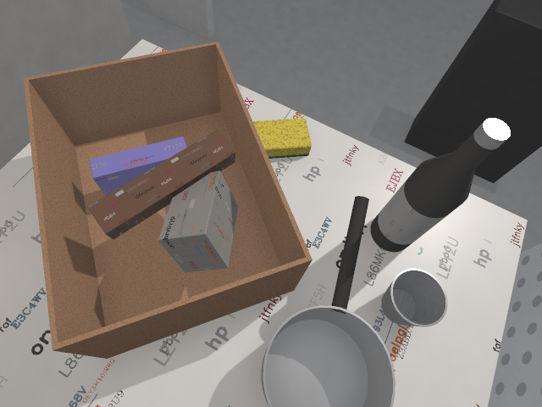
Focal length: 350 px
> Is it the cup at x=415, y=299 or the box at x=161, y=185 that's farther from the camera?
the cup
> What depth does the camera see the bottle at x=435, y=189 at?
45.8 cm
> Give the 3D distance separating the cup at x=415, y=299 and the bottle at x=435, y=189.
22.3 cm
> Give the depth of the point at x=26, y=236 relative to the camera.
59.5 cm
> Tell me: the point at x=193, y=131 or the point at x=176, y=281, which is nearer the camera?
the point at x=176, y=281
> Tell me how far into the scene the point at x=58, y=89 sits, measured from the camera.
55.9 cm
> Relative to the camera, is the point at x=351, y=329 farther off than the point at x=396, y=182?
no
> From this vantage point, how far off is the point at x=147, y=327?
43.9 cm
